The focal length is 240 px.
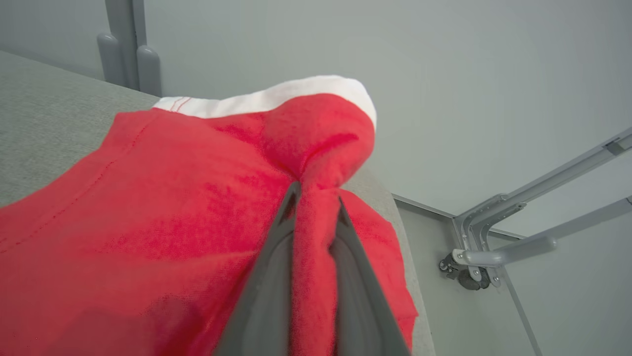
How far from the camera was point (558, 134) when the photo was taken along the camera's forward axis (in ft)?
1.959

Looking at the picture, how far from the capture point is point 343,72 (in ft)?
1.601

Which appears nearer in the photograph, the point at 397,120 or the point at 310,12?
the point at 310,12

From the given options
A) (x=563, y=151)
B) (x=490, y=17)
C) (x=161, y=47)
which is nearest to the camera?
(x=490, y=17)

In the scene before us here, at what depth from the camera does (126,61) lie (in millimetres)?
464

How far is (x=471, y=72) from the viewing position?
0.480 meters

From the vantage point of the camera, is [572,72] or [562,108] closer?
[572,72]

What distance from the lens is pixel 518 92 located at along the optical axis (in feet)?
1.680

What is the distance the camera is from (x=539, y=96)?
51.7 centimetres

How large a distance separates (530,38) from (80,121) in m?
0.657

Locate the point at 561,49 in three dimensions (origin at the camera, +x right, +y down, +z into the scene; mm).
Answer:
(467, -237, 431)

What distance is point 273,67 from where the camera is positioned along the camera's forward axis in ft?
1.580

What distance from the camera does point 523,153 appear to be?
657mm

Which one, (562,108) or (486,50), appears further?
(562,108)

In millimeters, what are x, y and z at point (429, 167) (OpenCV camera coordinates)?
(341, -21, 716)

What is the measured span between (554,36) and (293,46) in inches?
18.78

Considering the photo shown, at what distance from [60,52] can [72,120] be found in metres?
0.447

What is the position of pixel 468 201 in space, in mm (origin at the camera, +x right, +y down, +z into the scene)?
(558, 96, 869)

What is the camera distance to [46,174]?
15.0cm

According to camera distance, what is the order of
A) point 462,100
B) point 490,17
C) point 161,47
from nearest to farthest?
point 490,17
point 161,47
point 462,100

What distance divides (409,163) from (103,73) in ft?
2.497

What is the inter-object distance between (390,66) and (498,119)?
1.044 ft

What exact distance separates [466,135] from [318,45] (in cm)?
43.7
